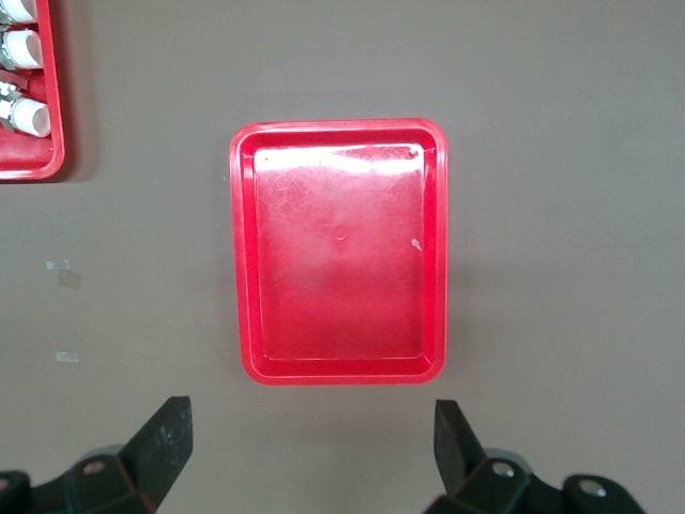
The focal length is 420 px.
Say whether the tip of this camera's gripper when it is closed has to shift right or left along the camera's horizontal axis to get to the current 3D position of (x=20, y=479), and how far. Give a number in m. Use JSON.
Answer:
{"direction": "left", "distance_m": 0.072}

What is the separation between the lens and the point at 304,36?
1.678 feet

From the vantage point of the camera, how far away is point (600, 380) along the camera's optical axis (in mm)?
557

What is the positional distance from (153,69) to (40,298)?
35.0 centimetres

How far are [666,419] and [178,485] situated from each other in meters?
0.69

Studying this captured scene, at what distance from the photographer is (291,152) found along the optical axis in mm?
529

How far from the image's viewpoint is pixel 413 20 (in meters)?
0.50

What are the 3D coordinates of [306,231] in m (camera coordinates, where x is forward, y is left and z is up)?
(0.543, 0.050, 0.035)

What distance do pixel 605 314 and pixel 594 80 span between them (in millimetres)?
298

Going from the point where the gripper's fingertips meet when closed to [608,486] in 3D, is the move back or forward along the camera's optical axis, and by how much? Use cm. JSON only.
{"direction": "back", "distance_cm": 6.9}

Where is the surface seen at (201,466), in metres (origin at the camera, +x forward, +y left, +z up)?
(0.595, 0.208, -0.301)

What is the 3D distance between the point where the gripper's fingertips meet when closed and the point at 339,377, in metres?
0.38

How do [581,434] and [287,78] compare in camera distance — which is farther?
[581,434]

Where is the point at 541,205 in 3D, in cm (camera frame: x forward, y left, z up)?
(52.9, -25.1, 6.9)

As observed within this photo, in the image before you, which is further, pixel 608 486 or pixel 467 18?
pixel 467 18

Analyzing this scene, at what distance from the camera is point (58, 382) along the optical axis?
58.6 cm

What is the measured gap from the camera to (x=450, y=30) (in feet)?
1.65

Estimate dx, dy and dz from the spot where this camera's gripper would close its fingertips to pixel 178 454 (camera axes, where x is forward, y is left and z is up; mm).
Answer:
(-26, 45, -6)

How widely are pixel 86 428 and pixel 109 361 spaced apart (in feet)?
0.37

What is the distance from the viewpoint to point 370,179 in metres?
0.53

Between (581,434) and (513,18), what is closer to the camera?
(513,18)

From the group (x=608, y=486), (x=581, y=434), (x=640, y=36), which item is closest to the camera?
(x=608, y=486)

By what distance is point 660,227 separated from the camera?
1.730 ft

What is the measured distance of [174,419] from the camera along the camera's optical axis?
135 millimetres

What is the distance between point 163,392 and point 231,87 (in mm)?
426

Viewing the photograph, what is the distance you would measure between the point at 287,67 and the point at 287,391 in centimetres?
42.7

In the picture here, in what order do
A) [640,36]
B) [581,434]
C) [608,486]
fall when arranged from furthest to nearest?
[581,434], [640,36], [608,486]
